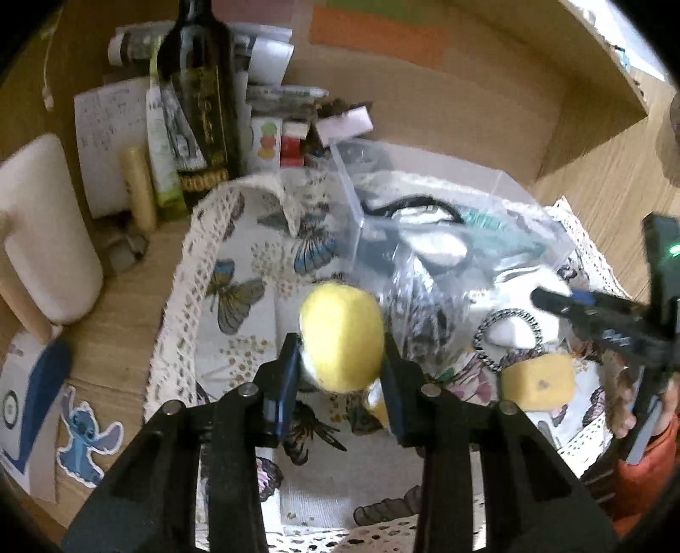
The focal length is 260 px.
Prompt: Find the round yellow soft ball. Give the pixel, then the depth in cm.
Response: <341, 336>, 9.4 cm

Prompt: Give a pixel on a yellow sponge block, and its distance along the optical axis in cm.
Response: <538, 380>, 12.1 cm

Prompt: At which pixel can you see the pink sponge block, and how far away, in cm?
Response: not in view

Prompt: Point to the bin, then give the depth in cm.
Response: <531, 212>, 26.1 cm

